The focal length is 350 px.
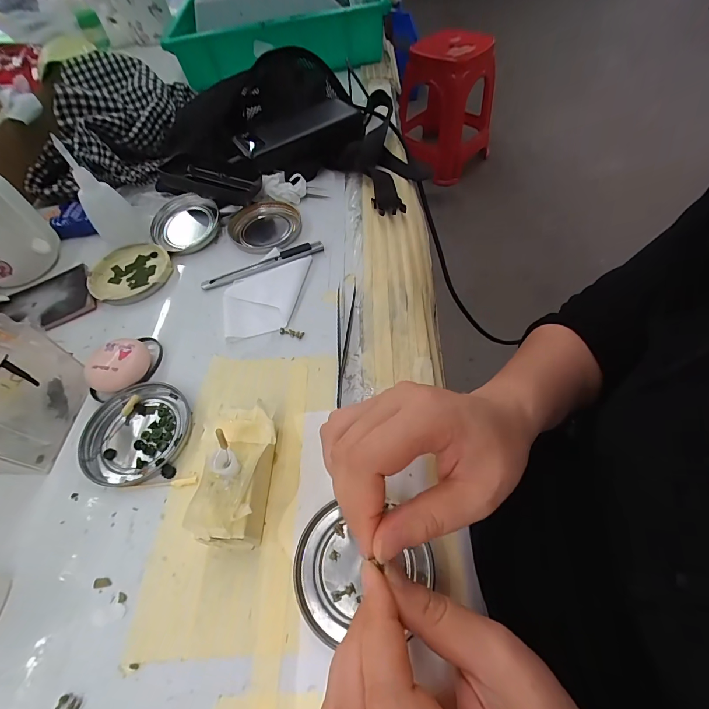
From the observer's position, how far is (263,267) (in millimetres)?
354

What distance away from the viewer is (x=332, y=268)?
13.83 inches

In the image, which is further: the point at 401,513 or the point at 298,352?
the point at 298,352

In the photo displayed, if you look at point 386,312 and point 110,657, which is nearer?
point 110,657

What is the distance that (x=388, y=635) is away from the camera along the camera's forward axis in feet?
0.43

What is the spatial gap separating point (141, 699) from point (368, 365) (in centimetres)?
23.7

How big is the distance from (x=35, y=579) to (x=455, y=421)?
27.8 cm

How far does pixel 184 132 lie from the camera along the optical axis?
0.49 metres

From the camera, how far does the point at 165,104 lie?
471 mm

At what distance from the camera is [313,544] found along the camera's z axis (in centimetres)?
22.1

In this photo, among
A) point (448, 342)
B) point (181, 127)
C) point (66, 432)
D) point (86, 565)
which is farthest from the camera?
point (448, 342)

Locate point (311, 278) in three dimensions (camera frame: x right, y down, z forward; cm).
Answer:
(-4.3, -7.5, 34.7)

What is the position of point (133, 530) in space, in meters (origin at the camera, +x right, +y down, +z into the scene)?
(-0.147, 0.118, 0.235)

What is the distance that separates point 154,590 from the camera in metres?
0.21

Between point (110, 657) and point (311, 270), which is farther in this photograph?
point (311, 270)

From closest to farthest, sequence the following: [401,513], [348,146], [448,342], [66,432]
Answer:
[401,513], [66,432], [348,146], [448,342]

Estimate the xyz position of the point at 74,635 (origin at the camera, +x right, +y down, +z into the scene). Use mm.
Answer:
(-163, 164, 205)

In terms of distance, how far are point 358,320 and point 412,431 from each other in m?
0.17

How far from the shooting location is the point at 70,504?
0.25m

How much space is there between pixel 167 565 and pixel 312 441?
0.12 metres

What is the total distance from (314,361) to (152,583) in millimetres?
180

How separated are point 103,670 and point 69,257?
40.5 cm

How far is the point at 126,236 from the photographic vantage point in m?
0.38
